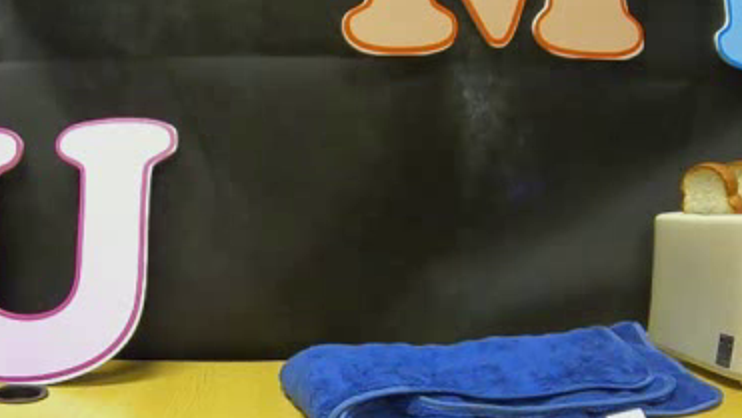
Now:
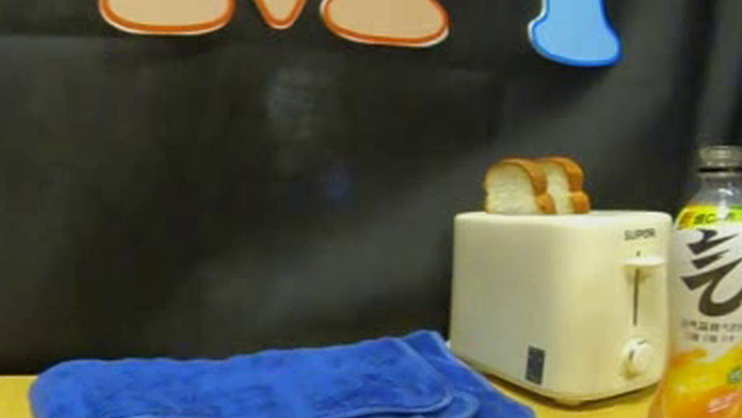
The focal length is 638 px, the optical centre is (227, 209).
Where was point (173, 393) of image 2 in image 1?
[415, 370]
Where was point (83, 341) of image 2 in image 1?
[325, 328]
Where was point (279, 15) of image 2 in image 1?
[496, 34]
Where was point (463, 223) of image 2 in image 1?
[662, 222]
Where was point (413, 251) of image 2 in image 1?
[616, 247]
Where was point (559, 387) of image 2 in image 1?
out of view
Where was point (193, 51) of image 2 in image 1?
[423, 68]
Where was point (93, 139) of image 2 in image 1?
[338, 147]
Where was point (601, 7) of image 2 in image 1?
out of view
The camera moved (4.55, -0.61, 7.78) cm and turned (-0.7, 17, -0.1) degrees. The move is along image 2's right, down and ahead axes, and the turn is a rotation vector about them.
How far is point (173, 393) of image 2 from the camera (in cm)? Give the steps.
Match in image 1: (415, 370)
Lens distortion: too large to triangulate
Depth: about 45.2 cm
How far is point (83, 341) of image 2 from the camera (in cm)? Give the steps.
Match in image 1: (325, 328)
Lens distortion: too large to triangulate
Depth: about 63.5 cm
